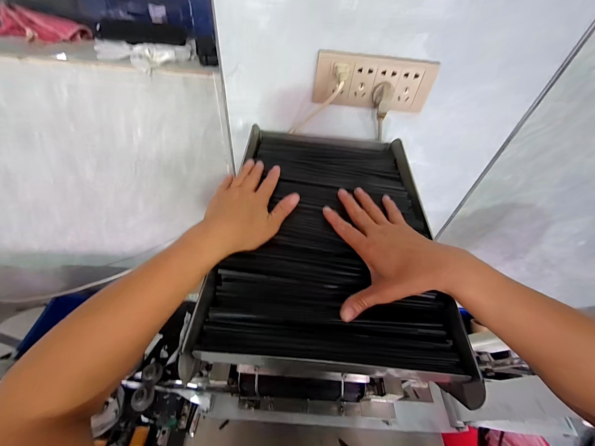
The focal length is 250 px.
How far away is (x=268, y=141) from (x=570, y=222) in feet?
3.466

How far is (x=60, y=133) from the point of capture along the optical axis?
610mm

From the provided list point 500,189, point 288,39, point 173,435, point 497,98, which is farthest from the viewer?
point 500,189

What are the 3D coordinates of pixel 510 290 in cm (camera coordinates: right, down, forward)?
(18.8, 5.9, 22.3)

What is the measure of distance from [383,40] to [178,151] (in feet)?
1.673

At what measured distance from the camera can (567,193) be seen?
797mm

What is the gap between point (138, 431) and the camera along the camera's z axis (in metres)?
0.547

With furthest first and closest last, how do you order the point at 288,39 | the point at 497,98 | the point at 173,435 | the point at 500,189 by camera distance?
the point at 500,189
the point at 173,435
the point at 497,98
the point at 288,39

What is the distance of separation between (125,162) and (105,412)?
0.566 metres

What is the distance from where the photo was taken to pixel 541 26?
37.9 centimetres

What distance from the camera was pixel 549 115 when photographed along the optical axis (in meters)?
0.541

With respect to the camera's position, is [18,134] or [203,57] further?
[18,134]

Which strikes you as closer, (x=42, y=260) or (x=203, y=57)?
(x=203, y=57)

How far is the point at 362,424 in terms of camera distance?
23.36 inches

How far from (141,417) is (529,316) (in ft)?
2.359

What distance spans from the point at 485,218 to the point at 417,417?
1.952 ft

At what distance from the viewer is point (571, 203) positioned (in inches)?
31.50

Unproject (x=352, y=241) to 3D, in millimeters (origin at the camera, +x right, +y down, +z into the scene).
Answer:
(62, 21, 289)

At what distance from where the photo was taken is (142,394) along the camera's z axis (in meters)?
0.531

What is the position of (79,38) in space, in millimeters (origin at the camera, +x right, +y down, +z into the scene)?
(-468, -396, 543)

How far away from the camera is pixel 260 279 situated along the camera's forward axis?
0.292 metres

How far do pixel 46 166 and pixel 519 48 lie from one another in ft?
3.501

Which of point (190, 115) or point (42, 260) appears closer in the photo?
point (190, 115)
